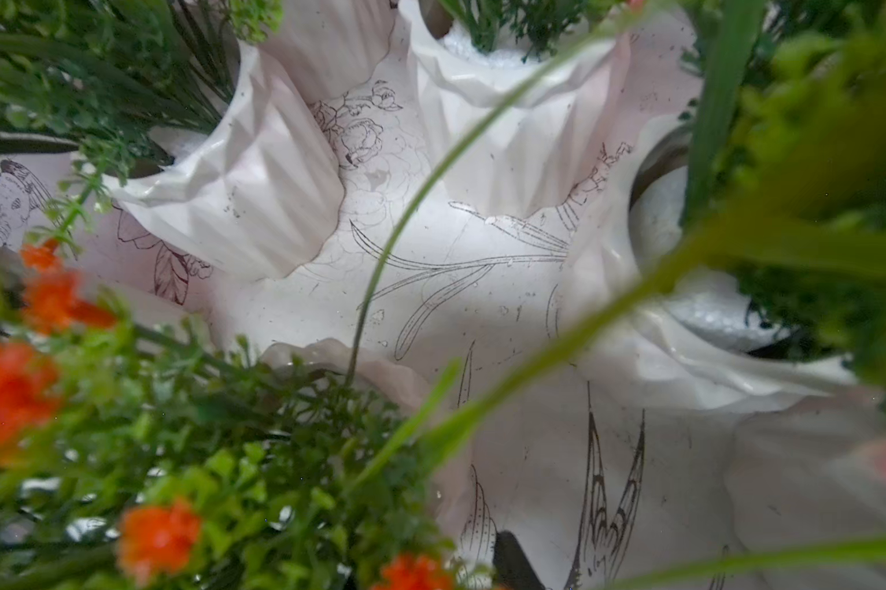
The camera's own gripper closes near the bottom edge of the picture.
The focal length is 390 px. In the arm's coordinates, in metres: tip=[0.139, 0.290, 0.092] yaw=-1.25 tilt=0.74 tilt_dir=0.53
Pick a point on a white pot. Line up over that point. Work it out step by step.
White pot: pixel (535, 153)
Where the gripper would land: (474, 507)
Error right in the image ≈ 0.031 m
Error up in the image ≈ 0.130 m
Image right, in the arm's axes = (cos(yaw), sin(yaw)) = (cos(-1.25), sin(-1.25)) = (0.315, -0.949)
Image up, in the arm's axes = (-sin(yaw), cos(yaw)) = (0.949, 0.315)
Move = error right × image right + error up × image up = 0.031 × (0.315, -0.949) + 0.130 × (0.949, 0.315) = (0.133, 0.012) m
Target = tip + move = (0.139, 0.290) + (0.133, 0.012) = (0.272, 0.302) m
Distance to move = √(0.133² + 0.012²) = 0.134 m
Lined up to begin with (within 0.02 m)? 0.134 ≥ 0.02, so no
